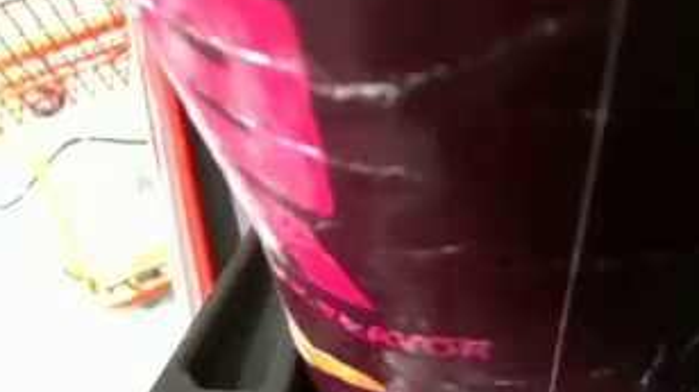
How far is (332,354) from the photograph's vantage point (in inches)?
3.02

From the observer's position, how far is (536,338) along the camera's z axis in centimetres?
6.2

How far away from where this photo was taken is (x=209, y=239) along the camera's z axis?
21.5 cm

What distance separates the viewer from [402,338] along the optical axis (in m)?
0.066

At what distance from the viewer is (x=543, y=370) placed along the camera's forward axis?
2.64 inches

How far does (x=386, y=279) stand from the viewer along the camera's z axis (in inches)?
2.34

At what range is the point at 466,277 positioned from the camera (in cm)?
5.6

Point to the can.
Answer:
[525,123]
